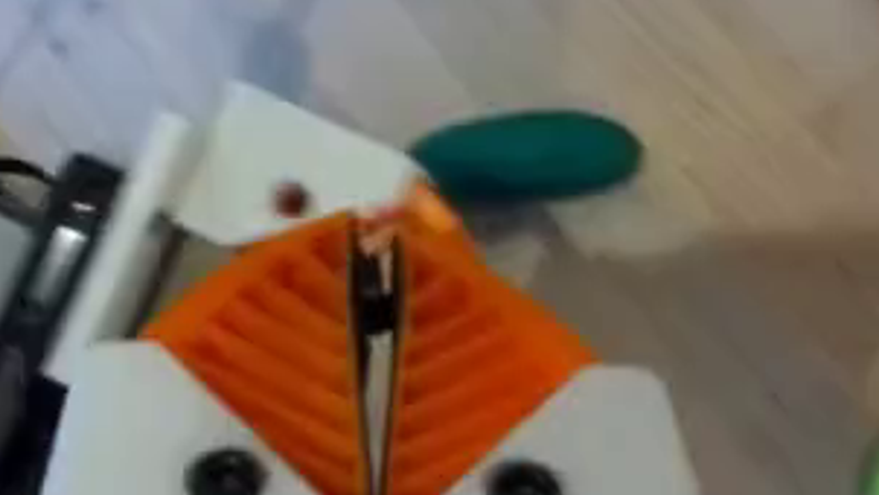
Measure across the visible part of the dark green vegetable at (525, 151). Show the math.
Physical size ≈ 3.3 cm
Edges: (519, 113), (534, 202)
Size in pixels = √((534 - 519)² + (202 - 113)²) = 90 px
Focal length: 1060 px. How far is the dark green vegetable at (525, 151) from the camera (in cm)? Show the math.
Depth = focal length · physical size / size in pixels = 1060 · 3.3 / 90 = 38.9 cm
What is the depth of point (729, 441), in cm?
39.2
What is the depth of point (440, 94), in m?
0.431
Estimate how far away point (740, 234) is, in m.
0.395
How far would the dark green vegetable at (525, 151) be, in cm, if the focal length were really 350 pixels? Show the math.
Depth = focal length · physical size / size in pixels = 350 · 3.3 / 90 = 12.8 cm
